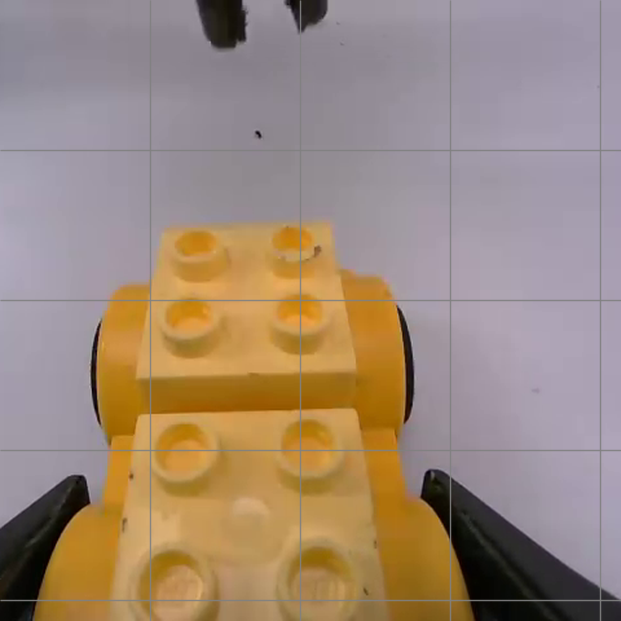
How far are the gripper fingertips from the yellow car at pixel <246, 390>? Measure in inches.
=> About 1.2 inches from the yellow car at pixel <246, 390>.
